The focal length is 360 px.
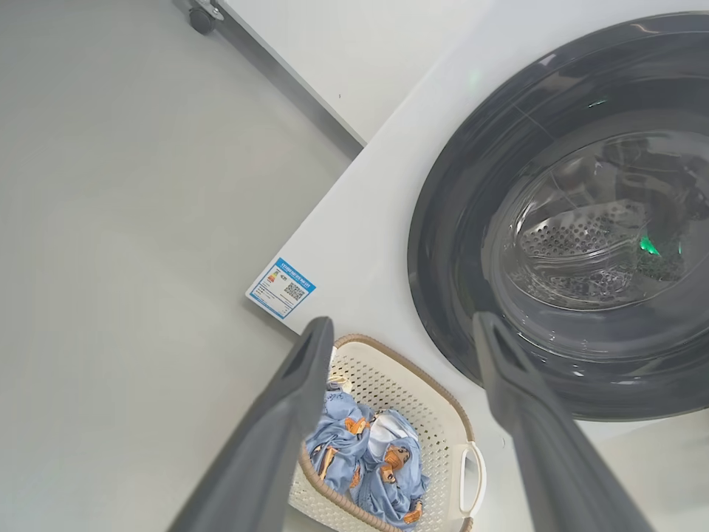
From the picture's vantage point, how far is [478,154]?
35.4 cm

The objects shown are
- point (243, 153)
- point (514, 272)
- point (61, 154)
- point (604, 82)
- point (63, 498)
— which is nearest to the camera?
point (604, 82)

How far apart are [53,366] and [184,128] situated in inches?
19.43

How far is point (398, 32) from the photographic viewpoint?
0.807m

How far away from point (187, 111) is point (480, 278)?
2.189ft

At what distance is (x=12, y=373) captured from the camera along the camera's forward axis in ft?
1.274

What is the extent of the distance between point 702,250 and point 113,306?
0.721 m

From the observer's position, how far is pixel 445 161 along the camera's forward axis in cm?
36.4

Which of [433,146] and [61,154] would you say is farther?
[61,154]

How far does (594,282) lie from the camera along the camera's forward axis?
1.482ft

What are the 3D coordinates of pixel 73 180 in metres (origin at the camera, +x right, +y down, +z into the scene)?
(-0.389, -0.118, 0.543)

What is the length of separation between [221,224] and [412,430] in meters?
0.473

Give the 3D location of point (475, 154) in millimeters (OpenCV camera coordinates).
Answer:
(120, -110, 354)

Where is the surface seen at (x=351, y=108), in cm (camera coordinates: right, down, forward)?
(-0.4, -39.3, 92.7)

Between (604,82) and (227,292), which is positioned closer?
(604,82)

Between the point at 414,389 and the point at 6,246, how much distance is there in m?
0.557

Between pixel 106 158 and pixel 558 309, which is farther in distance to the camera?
pixel 106 158

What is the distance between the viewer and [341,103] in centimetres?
93.1

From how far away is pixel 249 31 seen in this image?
3.016ft

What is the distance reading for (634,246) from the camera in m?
0.411

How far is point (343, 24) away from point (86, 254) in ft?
2.313

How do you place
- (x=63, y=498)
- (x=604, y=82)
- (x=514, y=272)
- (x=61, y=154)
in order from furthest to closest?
(x=61, y=154), (x=514, y=272), (x=63, y=498), (x=604, y=82)

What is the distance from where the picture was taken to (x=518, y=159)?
35.8cm
